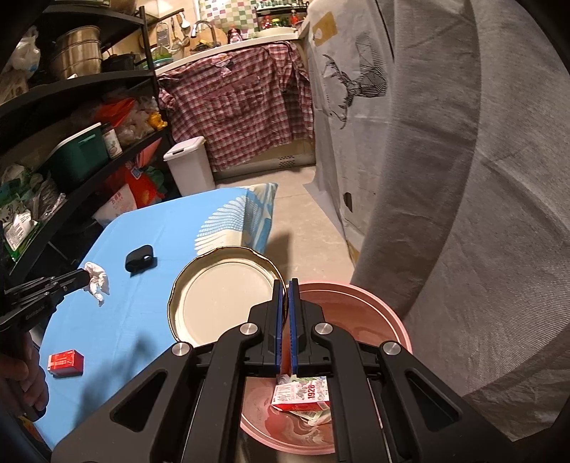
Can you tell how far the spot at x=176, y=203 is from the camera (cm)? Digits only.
53.1
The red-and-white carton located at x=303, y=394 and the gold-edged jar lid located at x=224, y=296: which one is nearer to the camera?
gold-edged jar lid
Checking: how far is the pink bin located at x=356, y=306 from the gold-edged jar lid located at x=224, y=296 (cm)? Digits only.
24.3
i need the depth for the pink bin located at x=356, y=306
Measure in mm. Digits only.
310
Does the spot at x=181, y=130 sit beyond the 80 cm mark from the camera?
yep
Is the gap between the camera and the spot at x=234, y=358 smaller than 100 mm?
yep
